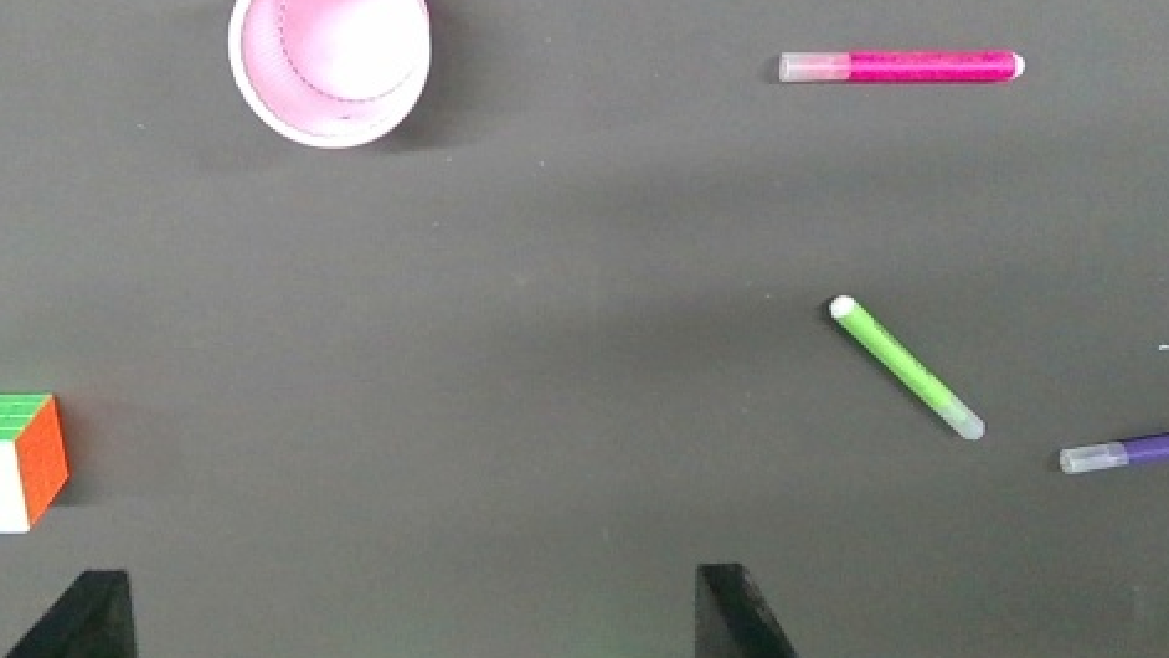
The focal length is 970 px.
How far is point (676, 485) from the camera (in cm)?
61.7
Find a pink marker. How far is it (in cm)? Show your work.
Pixel: (994, 63)
Endpoints: (780, 65), (1023, 65)
Size in the image = 1023 - 780 = 243 px
Actual size ≈ 13.6 cm
Depth = focal length · actual size / size in the image = 970 · 13.6 / 243 = 54.3 cm
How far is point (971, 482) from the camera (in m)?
0.620
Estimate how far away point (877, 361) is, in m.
0.591
